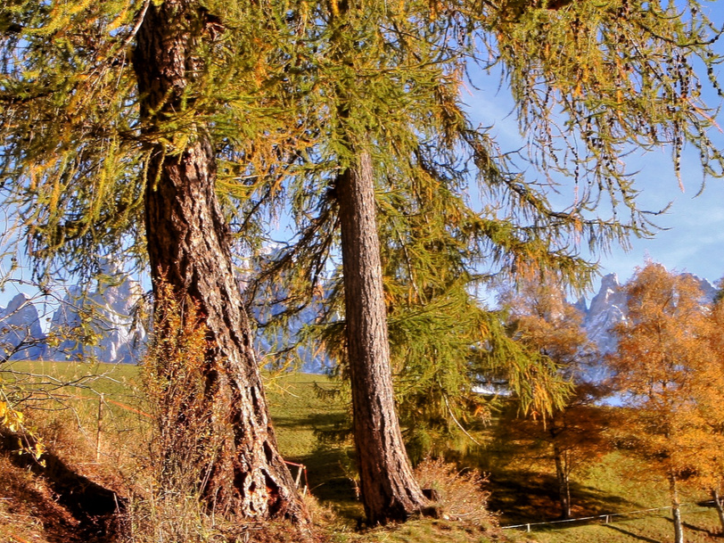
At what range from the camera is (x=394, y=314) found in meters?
10.7

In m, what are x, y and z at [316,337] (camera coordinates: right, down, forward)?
(-0.64, 0.94, 11.87)

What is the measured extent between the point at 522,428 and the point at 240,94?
1996 centimetres

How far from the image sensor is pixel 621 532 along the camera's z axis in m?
23.5

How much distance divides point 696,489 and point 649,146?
1869 cm

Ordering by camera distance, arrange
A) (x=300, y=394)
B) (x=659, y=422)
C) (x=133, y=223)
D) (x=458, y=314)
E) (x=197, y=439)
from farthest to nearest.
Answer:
(x=300, y=394) > (x=659, y=422) > (x=458, y=314) > (x=133, y=223) > (x=197, y=439)

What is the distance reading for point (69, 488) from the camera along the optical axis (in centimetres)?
841

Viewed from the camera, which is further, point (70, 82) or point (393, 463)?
point (393, 463)

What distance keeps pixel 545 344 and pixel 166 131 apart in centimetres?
1781

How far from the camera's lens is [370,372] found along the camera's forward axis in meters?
9.19

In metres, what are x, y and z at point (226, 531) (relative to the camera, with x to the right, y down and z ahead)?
(-1.05, 2.05, 6.70)

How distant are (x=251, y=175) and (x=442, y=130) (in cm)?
345

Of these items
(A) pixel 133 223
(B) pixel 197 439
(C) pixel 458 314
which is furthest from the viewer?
(C) pixel 458 314

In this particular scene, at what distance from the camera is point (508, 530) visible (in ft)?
29.9

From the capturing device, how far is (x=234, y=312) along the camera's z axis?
715 centimetres

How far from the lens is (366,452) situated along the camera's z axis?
9112 mm

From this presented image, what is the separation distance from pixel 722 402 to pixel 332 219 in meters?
14.5

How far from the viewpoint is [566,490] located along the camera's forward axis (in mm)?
24578

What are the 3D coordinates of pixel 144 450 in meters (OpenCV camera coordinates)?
(-1.84, 1.52, 7.28)

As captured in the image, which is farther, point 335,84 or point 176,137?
point 335,84

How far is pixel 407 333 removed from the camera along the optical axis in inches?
420

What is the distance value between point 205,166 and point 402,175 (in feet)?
12.6

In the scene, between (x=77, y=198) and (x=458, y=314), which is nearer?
(x=77, y=198)
